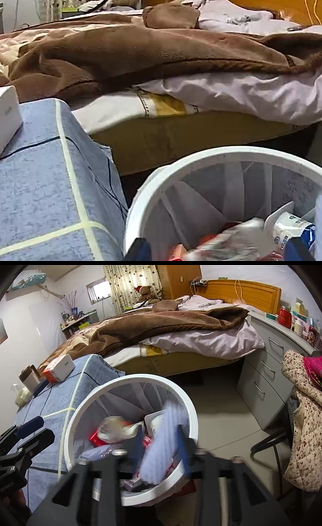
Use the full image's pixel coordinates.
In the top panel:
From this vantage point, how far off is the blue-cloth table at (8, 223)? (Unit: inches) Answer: 8.5
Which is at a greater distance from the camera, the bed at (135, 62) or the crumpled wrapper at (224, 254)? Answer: bed
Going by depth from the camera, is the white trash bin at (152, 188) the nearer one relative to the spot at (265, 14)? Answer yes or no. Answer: Yes.
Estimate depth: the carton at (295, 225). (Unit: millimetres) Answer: 247
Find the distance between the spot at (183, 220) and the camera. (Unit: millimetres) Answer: 276
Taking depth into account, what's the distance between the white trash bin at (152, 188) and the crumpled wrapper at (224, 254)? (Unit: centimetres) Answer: 9.3
